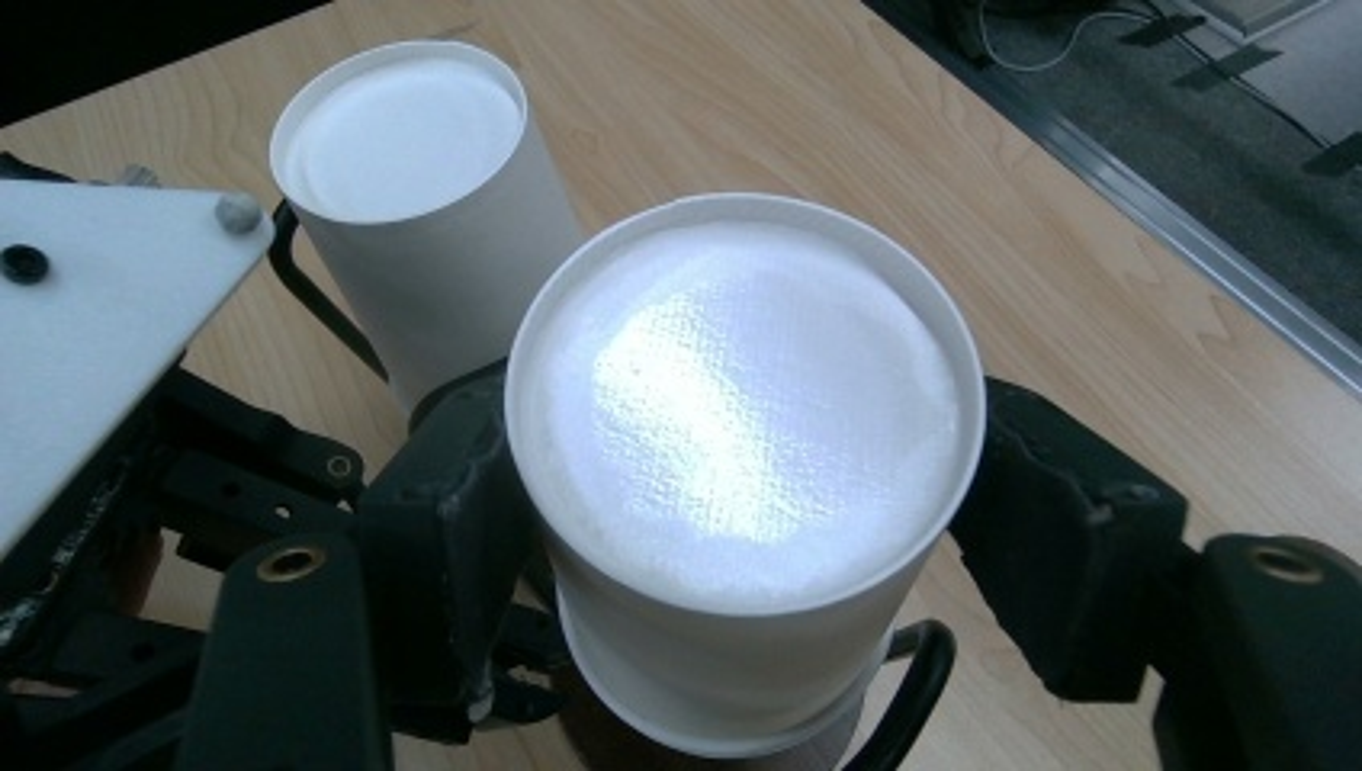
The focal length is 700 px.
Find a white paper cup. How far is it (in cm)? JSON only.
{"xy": [743, 380], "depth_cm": 8.5}
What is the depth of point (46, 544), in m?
0.109
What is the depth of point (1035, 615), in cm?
7.7
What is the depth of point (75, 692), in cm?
11.3
